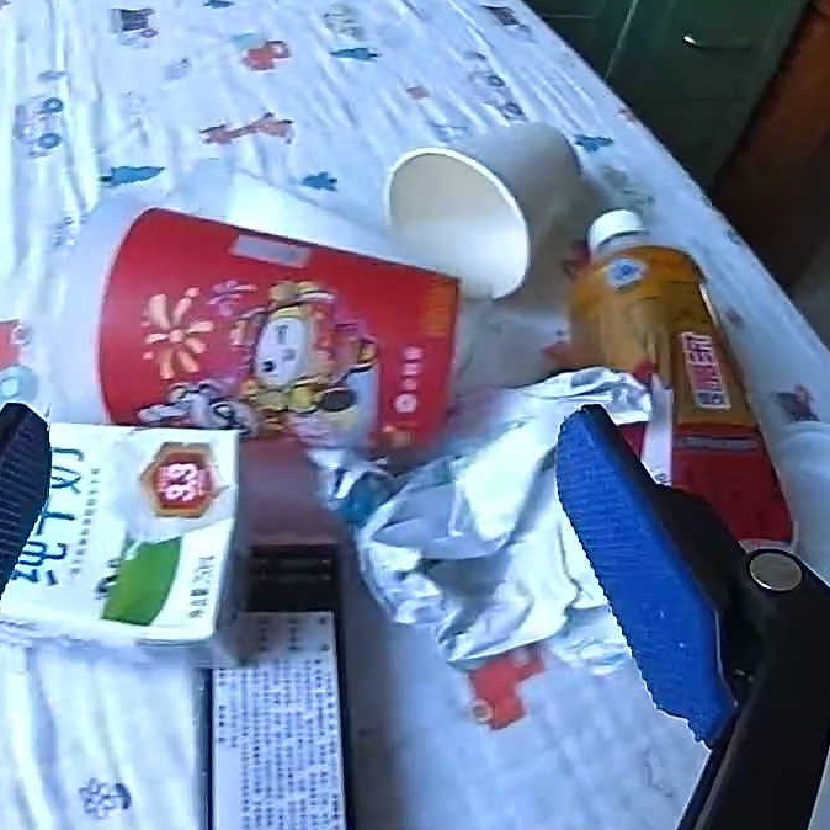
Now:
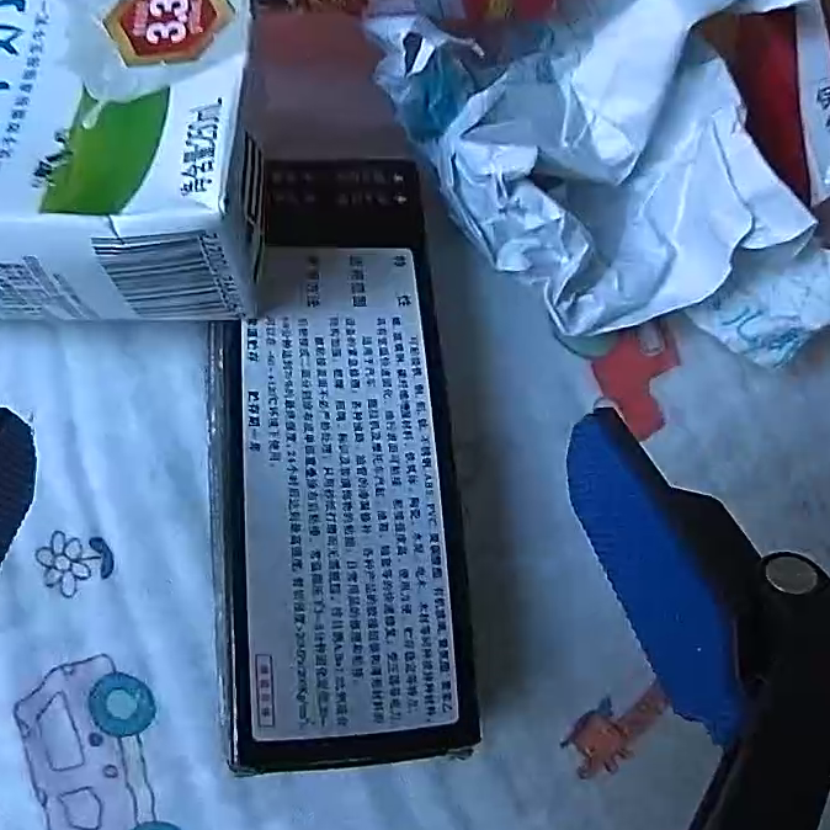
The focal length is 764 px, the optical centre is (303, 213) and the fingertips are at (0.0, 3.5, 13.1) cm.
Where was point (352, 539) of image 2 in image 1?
[282, 795]
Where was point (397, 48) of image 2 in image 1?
[329, 474]
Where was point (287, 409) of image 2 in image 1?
[242, 717]
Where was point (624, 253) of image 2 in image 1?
[494, 602]
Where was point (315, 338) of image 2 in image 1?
[263, 672]
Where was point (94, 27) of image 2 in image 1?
[131, 482]
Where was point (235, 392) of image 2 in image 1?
[210, 706]
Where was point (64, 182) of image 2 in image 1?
[115, 599]
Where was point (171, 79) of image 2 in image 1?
[182, 531]
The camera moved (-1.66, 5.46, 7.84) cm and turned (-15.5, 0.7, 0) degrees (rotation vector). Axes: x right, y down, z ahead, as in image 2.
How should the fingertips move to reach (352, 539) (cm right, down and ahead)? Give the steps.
Match in image 1: (282, 795)
Lens distortion: too large to triangulate
Estimated depth ≈ 12.6 cm
Right of the camera ≈ 0.9 cm
Down from the camera ≈ 5.8 cm
Offset = (right, down, depth) − fingertips = (0.9, 5.8, 12.6) − (0.0, 3.5, 13.1) = (0.9, 2.3, -0.5) cm
Between the fingers? no
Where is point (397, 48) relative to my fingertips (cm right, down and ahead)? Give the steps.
Match in image 1: (329, 474)
Lens distortion: too large to triangulate
Estimated depth ≈ 16.6 cm
Right of the camera = (x − centre x) × depth ÷ focal length = (397 − 303) × 16.6 ÷ 764 = 2.0 cm
Down from the camera = (y − centre y) × depth ÷ focal length = (48 − 213) × 16.6 ÷ 764 = -3.6 cm
Offset = (right, down, depth) − fingertips = (2.0, -3.6, 16.6) − (0.0, 3.5, 13.1) = (2.0, -7.1, 3.5) cm
Between the fingers? no
